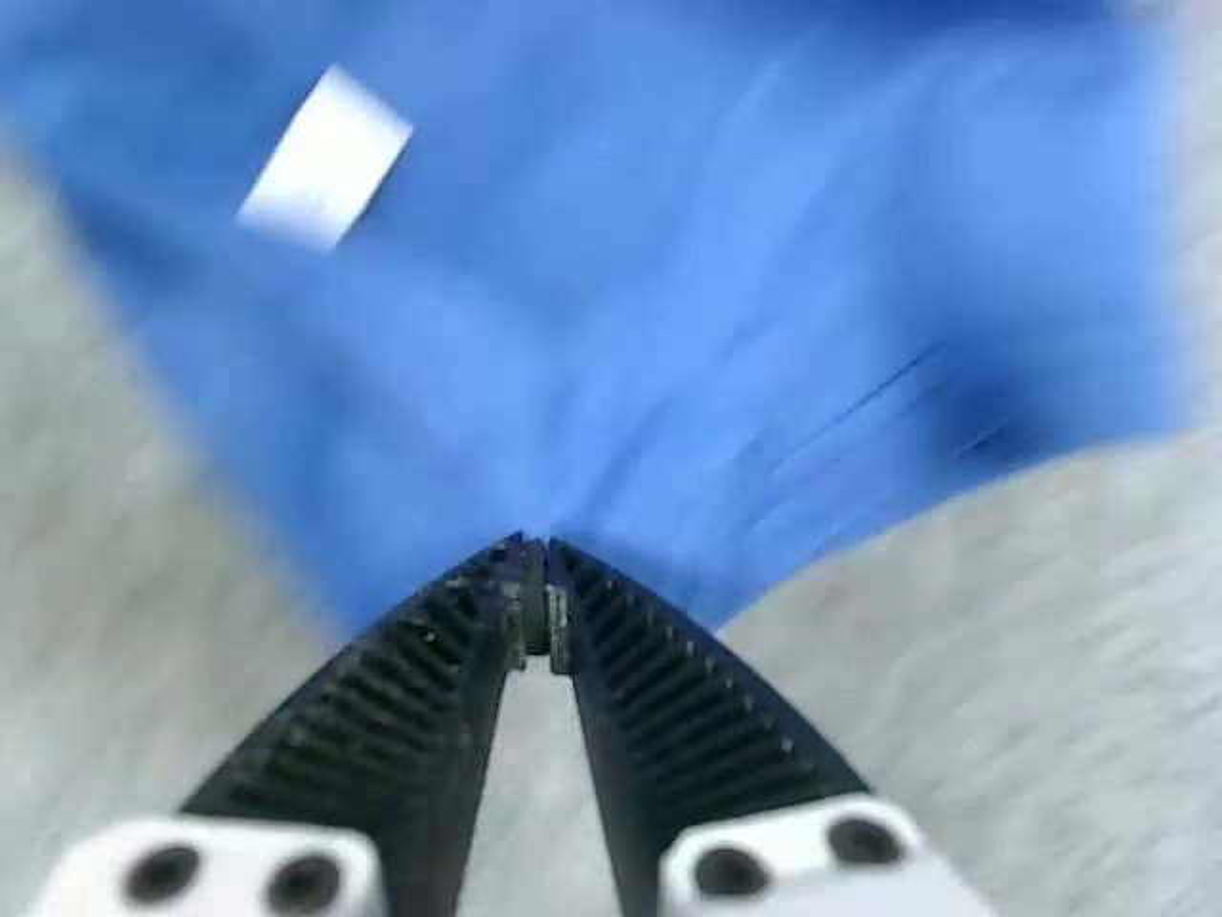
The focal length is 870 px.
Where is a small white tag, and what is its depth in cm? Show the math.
Position in the image: (337, 151)
Edges: (284, 236), (370, 96)
Span in pixels = √((370 − 284)² + (236 − 96)²) = 164 px
True span ≈ 2.8 cm
Distance = focal length × true span ÷ span in pixels = 870 × 2.8 ÷ 164 = 14.9 cm
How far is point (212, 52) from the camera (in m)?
0.141
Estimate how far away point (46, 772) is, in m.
0.183
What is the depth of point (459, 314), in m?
0.154
